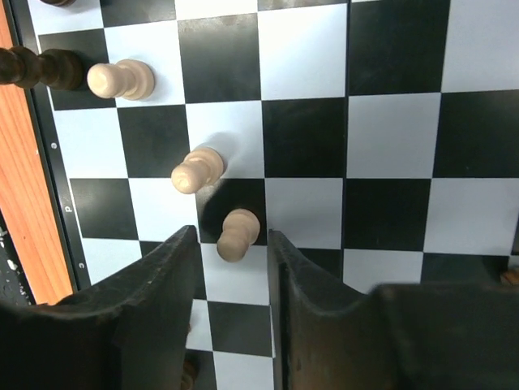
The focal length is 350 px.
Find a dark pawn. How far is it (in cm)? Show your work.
Location: (12, 65)
Opposite edges: (25, 88), (26, 48)
Size in pixels = sqrt((26 - 25)^2 + (88 - 48)^2) = 40 px
Actual size ≈ 1.4 cm
Distance = focal length * actual size / size in pixels = 350 * 1.4 / 40 = 12.2 cm
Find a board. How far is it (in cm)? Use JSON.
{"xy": [392, 114], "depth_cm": 12.8}
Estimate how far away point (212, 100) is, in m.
0.14
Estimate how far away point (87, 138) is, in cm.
15.8
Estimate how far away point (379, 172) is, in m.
0.14
